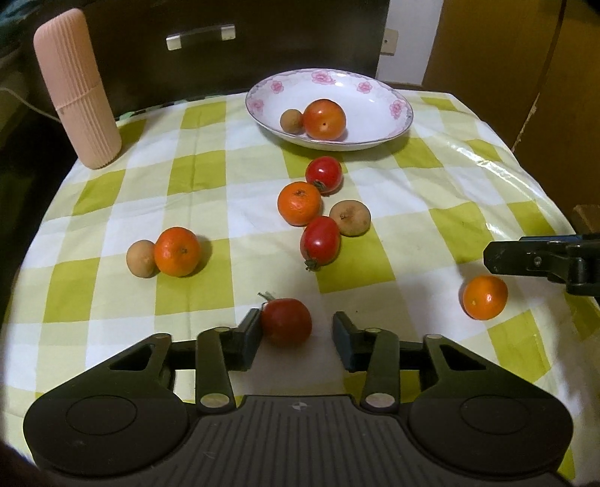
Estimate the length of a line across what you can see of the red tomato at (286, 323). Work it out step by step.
Real span ~ 2.8 cm
Opposite edges: (284, 298), (289, 346)
Span in the image = sqrt((289 - 284)**2 + (346 - 298)**2) = 48 px
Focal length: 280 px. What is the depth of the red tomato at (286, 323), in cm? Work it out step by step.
Depth = focal length * real span / span in the image = 280 * 2.8 / 48 = 16.3 cm
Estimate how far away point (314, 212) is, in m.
0.206
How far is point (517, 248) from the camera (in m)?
0.120
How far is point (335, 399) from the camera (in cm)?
6.1
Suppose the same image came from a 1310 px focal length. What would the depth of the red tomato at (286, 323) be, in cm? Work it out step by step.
Depth = focal length * real span / span in the image = 1310 * 2.8 / 48 = 76.4 cm
